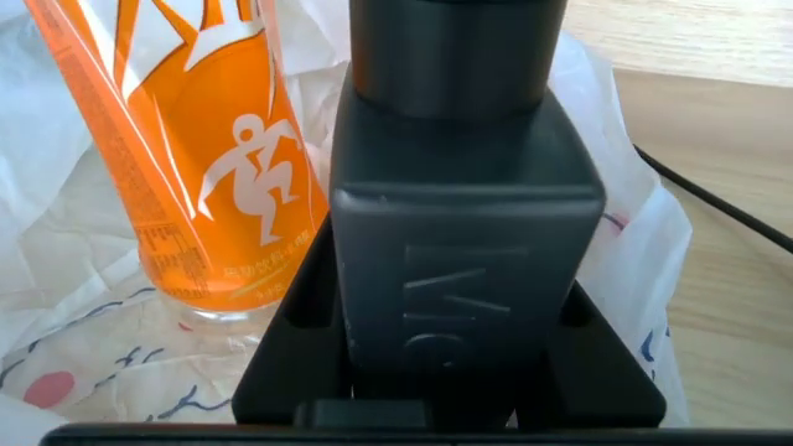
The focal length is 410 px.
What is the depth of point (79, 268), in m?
0.16
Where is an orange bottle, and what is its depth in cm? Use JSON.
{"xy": [166, 61], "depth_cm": 8.1}
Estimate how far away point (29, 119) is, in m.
0.17
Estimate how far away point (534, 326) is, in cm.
6.8
